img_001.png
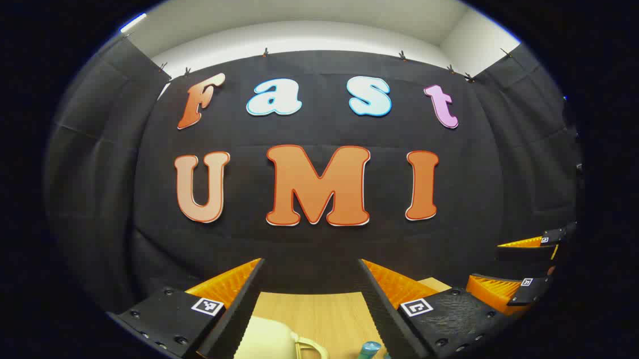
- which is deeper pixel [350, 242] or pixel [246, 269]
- pixel [350, 242]
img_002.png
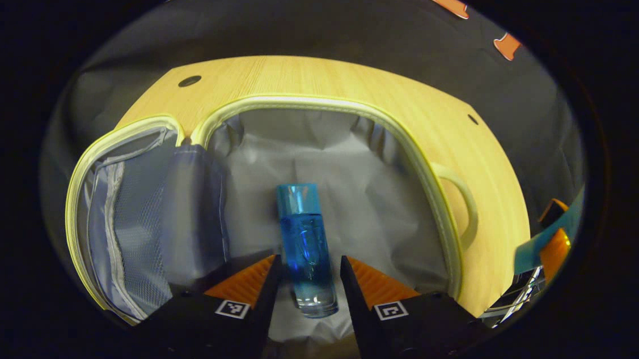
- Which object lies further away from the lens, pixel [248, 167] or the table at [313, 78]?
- the table at [313, 78]
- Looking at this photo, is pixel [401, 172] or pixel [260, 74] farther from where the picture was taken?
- pixel [260, 74]
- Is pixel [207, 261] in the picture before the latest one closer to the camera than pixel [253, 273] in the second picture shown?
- no
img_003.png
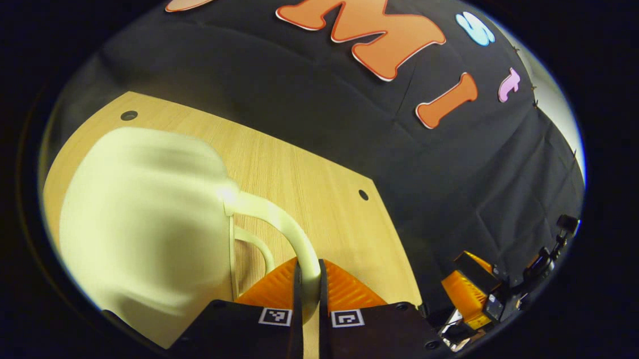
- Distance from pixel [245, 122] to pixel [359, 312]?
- 0.63 meters
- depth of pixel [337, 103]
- 0.54 meters
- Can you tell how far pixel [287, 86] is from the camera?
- 0.46 meters
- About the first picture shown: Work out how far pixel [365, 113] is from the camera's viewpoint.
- 0.73 meters
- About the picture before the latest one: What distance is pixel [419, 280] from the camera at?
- 0.15 meters
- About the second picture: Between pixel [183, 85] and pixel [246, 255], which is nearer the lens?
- pixel [246, 255]
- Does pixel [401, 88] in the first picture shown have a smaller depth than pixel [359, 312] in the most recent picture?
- no
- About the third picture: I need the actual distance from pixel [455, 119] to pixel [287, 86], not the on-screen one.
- 0.63 meters
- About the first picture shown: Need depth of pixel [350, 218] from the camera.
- 0.70 meters
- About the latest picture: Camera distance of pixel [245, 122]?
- 0.55 meters
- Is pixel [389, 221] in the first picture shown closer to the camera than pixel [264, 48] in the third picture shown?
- no
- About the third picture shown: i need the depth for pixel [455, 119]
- 0.52 meters
